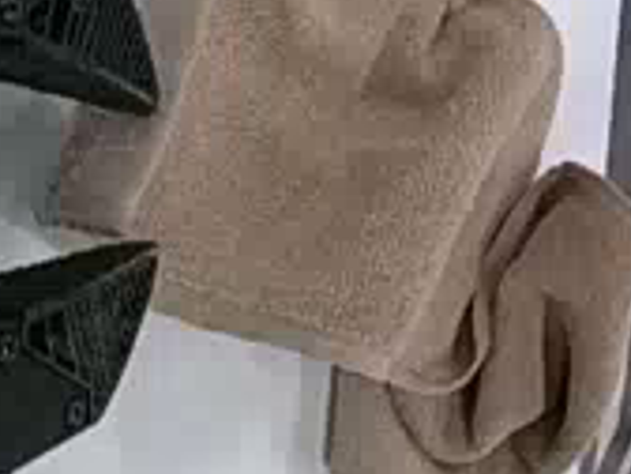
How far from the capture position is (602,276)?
0.334 m

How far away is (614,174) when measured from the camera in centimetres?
411.6

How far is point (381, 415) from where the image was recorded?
38.7cm

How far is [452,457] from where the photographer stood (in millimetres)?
385

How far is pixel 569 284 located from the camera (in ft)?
1.120
